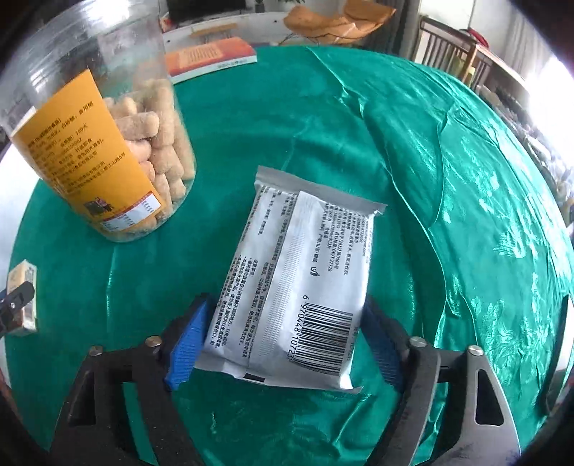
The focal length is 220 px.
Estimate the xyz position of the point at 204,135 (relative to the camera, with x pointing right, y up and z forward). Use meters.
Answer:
(-0.075, 0.096, 0.181)

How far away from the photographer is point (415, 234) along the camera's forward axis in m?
0.132

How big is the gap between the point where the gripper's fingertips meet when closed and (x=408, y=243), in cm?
8.8

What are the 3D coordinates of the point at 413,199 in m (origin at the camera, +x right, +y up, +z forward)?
(0.098, 0.029, 0.148)

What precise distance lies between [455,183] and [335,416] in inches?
8.35

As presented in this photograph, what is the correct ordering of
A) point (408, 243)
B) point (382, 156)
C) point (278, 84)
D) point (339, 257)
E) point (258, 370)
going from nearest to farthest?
point (258, 370) → point (339, 257) → point (408, 243) → point (382, 156) → point (278, 84)

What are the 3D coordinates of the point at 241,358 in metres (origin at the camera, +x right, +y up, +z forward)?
(-0.019, -0.054, 0.087)

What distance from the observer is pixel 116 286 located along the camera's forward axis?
0.120 m

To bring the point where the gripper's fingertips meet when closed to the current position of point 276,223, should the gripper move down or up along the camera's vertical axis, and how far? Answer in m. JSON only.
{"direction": "up", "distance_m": 0.044}

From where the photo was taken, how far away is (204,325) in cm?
9.3

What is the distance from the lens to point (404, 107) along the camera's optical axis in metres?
0.214

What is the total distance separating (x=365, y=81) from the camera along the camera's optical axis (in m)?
0.243

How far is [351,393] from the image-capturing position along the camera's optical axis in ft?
0.308

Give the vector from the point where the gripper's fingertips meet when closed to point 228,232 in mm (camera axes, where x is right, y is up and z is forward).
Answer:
(-37, 40, 9)

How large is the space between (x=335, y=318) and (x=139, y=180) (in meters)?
0.126

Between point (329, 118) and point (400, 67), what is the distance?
0.314 m

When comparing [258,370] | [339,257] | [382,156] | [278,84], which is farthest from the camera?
[278,84]

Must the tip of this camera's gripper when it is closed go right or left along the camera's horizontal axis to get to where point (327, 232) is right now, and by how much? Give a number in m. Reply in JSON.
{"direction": "right", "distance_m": 0.020}

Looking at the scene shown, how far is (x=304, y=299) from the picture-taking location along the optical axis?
0.321 feet

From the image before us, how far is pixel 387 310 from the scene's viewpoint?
0.114m

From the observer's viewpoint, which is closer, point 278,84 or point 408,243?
point 408,243

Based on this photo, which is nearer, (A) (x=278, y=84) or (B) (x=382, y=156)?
(B) (x=382, y=156)

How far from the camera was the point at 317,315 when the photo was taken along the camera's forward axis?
95 millimetres

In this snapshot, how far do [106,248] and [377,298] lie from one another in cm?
19.7

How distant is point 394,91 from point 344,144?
177mm

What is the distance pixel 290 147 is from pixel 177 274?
0.422 feet

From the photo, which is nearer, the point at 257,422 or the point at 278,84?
the point at 257,422
